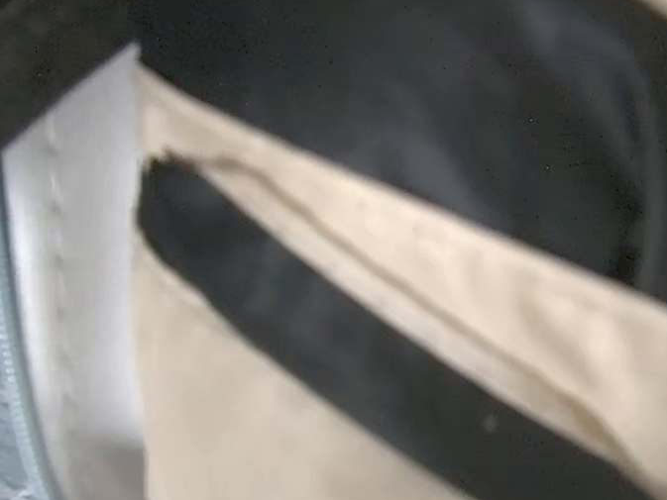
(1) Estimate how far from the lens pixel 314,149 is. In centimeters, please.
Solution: 5.2 cm
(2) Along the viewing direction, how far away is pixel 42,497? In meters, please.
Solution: 0.144 m
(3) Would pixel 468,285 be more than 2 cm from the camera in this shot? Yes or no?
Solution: Yes
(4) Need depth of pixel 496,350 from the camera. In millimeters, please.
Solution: 48 mm
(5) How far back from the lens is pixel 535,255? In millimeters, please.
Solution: 48 mm
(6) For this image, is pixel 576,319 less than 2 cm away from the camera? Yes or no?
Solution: No
